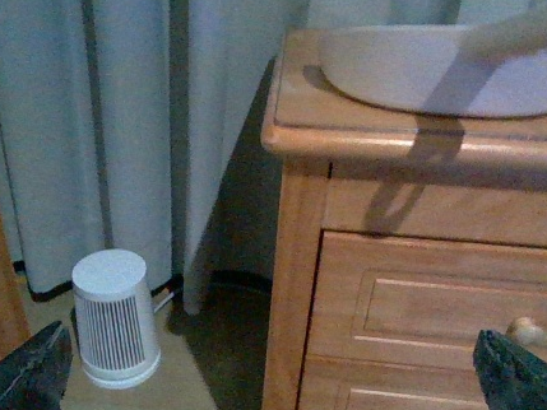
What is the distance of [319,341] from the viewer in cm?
49.5

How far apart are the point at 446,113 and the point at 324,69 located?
125 mm

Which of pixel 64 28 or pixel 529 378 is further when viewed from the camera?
pixel 64 28

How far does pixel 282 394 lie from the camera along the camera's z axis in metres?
0.534

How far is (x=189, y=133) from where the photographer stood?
74.0 cm

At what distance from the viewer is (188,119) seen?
29.54 inches

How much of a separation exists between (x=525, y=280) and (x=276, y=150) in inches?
9.33

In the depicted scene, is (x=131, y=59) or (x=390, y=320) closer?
(x=390, y=320)

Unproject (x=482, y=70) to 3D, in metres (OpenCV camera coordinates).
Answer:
(0.151, -0.097, 0.391)

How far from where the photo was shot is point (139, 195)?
785 mm

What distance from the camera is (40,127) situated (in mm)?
733

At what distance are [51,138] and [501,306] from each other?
2.100 ft

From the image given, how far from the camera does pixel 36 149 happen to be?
0.744 meters

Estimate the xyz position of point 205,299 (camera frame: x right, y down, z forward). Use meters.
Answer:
(-0.123, 0.172, 0.908)

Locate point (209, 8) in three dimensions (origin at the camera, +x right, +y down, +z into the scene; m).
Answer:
(-0.082, -0.250, 0.657)

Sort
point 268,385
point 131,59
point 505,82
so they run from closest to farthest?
point 505,82 → point 268,385 → point 131,59

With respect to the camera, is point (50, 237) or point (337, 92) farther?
point (50, 237)

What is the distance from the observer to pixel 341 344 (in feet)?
1.624

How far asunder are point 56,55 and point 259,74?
0.949 ft

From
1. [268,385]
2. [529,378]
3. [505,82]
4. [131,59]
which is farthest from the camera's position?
[131,59]

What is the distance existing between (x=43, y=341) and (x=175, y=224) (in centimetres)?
78.3

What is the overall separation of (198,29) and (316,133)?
1.150ft

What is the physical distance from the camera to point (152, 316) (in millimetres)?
793
